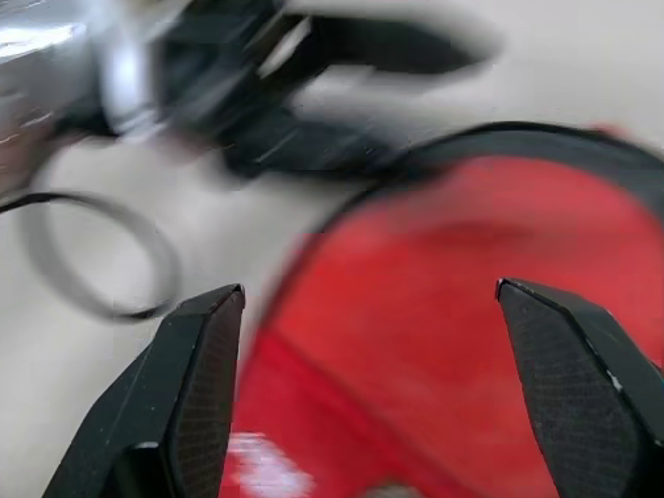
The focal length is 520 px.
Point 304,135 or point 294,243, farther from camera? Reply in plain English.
Point 294,243, by depth.
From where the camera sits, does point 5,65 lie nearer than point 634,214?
yes
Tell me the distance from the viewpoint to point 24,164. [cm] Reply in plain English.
Estimated at 19.6 centimeters.
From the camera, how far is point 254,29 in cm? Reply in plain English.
18.3 centimeters, roughly.
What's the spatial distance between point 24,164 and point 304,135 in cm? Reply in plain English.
It comes to 11.1 centimeters.
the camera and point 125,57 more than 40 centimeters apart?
no
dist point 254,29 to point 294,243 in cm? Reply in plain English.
They're about 11.8 centimeters apart.
